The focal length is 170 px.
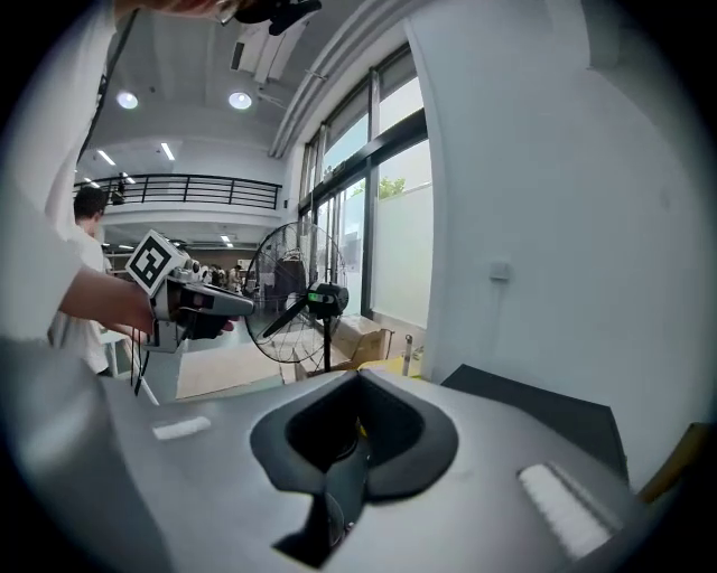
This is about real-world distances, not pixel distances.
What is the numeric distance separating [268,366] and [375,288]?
5.121 feet

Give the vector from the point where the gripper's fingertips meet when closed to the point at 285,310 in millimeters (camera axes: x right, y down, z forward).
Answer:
(-340, 48, 644)

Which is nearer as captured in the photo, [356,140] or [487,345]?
[487,345]

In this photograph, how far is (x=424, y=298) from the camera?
1.274 metres

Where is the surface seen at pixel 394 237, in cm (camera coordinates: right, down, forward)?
(32.9, -47.8, 152.0)

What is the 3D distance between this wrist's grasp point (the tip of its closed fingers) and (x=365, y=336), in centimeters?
123.2

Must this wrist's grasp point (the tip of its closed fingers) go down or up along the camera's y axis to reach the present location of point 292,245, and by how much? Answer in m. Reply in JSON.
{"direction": "up", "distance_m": 0.252}

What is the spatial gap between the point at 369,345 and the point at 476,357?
0.805 meters

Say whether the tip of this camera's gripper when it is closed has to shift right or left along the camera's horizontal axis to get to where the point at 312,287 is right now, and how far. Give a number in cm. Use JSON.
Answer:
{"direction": "left", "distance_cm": 21.8}

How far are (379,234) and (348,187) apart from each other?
99.4 centimetres

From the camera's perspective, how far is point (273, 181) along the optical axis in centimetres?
414.8

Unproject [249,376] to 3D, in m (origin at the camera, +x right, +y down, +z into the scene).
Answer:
(-1.188, 0.945, 1.521)

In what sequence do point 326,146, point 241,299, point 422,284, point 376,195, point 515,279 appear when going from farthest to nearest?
point 326,146 → point 376,195 → point 422,284 → point 515,279 → point 241,299

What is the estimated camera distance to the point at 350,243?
84.24 inches

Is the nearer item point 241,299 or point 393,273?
point 241,299

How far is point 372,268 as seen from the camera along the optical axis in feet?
5.966

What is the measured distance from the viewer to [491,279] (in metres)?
0.656

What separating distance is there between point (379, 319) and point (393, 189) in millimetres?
1291

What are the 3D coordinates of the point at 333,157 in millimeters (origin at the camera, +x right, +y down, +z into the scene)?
(-435, -2192, 2380)

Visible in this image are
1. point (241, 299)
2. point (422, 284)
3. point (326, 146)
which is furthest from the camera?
point (326, 146)

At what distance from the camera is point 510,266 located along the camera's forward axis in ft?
1.905

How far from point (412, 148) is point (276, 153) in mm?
4735

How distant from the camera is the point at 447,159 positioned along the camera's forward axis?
75.7 cm

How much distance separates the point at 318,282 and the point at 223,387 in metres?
1.582

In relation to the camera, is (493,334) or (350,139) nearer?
(493,334)

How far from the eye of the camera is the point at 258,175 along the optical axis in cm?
387.2

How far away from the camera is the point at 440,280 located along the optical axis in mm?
879
